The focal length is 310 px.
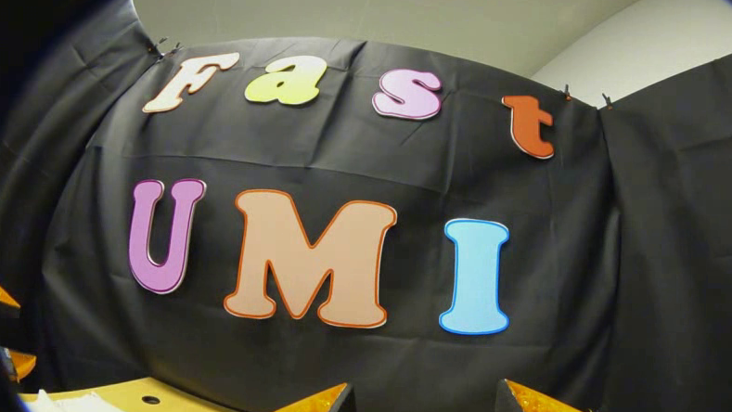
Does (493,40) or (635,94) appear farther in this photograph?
(493,40)

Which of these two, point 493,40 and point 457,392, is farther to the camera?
point 493,40

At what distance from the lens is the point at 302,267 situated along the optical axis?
21.10 inches

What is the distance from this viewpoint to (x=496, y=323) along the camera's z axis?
1.733 ft

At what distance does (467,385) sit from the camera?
487mm

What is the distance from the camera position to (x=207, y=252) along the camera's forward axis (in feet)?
1.768

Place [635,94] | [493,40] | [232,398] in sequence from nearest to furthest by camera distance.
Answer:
1. [232,398]
2. [635,94]
3. [493,40]

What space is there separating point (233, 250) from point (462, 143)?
561 mm

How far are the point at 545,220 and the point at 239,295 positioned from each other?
712mm

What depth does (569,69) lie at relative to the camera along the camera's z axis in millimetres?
1420

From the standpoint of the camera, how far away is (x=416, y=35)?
175.6cm

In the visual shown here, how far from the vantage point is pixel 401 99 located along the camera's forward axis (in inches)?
27.06

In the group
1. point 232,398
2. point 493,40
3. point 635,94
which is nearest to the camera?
point 232,398

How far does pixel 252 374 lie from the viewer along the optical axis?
0.488m

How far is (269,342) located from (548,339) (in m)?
0.623

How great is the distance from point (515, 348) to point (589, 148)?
0.748m

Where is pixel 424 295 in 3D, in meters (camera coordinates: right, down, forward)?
(0.111, 0.196, 0.539)

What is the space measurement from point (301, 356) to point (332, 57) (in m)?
0.832

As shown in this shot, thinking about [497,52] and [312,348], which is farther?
[497,52]

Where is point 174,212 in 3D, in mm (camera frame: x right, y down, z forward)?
(-412, -9, 539)

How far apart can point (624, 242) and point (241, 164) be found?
1.044 meters

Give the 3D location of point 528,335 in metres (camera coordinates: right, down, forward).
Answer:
(0.355, 0.319, 0.523)

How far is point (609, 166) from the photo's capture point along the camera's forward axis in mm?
735
